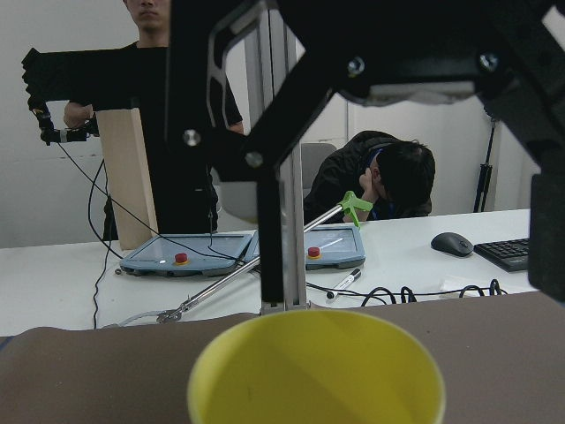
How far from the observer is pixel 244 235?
1.17 meters

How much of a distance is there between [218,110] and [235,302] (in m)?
0.75

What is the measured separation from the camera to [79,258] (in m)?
1.16

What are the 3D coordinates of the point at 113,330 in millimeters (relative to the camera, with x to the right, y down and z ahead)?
(-246, 169, 595)

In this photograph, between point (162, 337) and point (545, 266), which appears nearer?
point (545, 266)

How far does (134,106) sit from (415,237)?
85.9cm

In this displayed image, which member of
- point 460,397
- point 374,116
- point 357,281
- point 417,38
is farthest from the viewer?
point 374,116

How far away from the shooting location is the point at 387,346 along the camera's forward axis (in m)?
0.14

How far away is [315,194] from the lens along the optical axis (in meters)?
1.67

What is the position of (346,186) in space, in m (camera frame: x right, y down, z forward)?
(0.247, -0.107, 1.598)

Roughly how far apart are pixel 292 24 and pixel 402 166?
1351 mm

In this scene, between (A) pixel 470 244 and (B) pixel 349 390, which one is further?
(A) pixel 470 244

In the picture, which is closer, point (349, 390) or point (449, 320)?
point (349, 390)

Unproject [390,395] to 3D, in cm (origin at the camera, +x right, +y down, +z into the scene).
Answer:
(3.7, 6.2, 14.1)

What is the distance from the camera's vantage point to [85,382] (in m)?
0.49

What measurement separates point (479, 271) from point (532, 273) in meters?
0.90

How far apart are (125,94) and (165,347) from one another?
2.538ft

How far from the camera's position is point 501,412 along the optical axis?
1.344 ft

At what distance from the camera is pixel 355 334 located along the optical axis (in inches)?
5.84

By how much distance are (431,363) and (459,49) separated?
0.09 meters

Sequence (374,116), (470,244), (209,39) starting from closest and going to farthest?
1. (209,39)
2. (470,244)
3. (374,116)

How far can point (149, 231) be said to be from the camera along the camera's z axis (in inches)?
47.23

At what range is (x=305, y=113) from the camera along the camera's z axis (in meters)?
0.13
